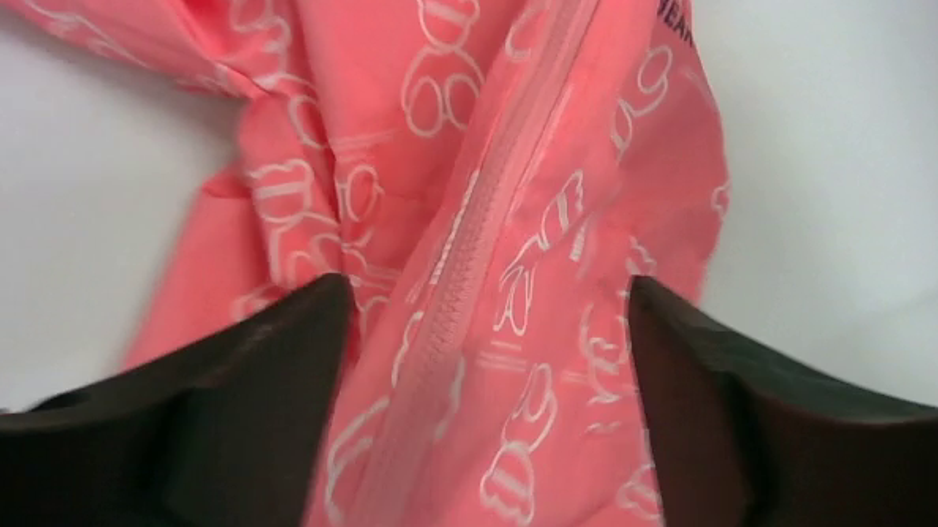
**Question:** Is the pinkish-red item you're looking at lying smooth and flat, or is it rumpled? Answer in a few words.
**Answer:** Rumpled, with folds

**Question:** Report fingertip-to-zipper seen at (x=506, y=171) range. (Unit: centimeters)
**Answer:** 8.9 centimetres.

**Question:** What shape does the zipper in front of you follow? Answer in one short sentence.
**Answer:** It is a long, narrow strip that runs diagonally with a slight curve.

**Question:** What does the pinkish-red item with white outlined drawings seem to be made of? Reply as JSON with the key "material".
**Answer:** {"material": "fabric"}

